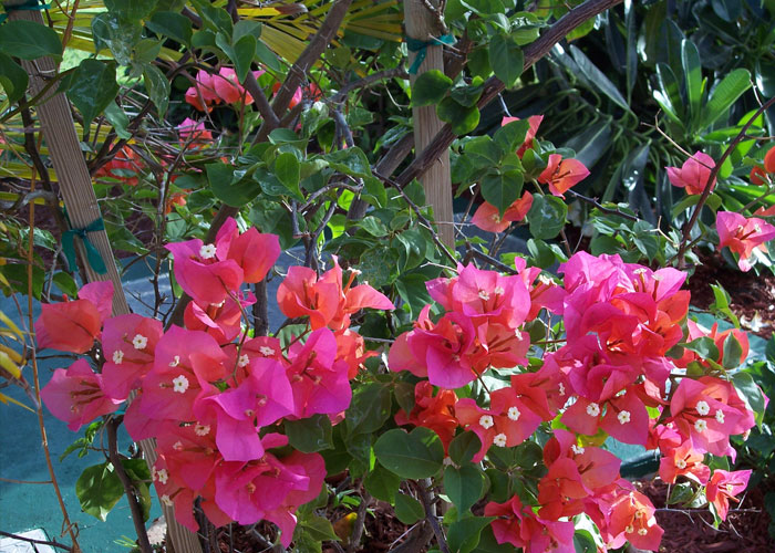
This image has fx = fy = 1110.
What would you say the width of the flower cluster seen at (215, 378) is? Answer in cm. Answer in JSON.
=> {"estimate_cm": 26.4}
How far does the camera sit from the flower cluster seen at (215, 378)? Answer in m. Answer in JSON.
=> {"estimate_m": 0.912}
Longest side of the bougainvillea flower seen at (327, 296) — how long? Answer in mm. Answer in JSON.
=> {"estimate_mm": 102}
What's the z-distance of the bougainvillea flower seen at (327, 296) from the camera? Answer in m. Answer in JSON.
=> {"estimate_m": 0.967}
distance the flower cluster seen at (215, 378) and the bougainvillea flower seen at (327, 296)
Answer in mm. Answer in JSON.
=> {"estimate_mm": 124}
